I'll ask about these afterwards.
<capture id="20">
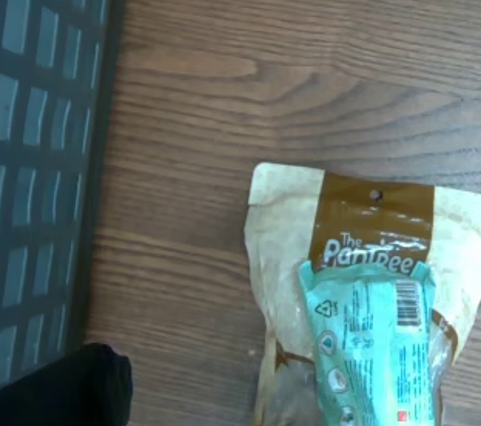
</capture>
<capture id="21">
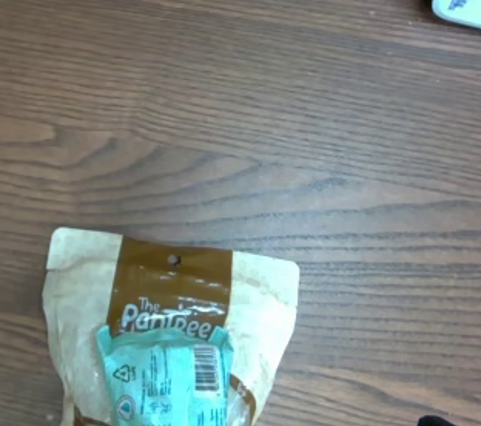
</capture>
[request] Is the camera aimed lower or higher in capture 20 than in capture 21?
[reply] lower
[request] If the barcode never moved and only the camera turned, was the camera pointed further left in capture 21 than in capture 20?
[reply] no
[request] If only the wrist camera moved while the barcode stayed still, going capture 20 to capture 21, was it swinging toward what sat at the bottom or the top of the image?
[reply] the top
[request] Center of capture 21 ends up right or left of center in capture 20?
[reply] right
